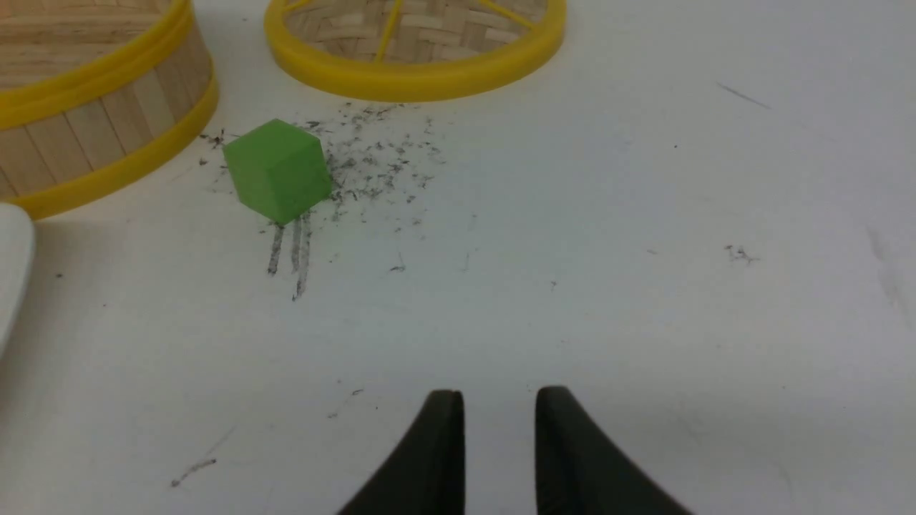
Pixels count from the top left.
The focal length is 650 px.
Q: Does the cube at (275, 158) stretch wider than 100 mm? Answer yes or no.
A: no
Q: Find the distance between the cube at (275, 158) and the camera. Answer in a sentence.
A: From the lens, the cube at (275, 158) is about 12.1 in away.
